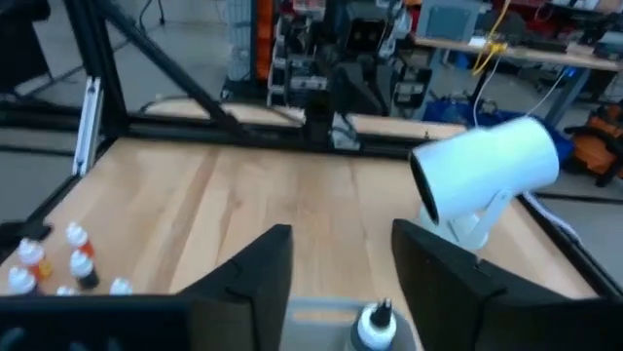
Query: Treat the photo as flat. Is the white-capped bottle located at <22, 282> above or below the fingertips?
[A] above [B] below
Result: B
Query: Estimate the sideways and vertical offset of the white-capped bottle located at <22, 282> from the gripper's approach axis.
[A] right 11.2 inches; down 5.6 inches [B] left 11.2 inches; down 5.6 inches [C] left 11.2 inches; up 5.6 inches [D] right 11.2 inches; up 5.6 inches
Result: B
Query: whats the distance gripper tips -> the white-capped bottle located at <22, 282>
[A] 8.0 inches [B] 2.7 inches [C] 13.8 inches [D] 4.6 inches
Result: C
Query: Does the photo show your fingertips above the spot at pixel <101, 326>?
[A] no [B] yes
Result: B
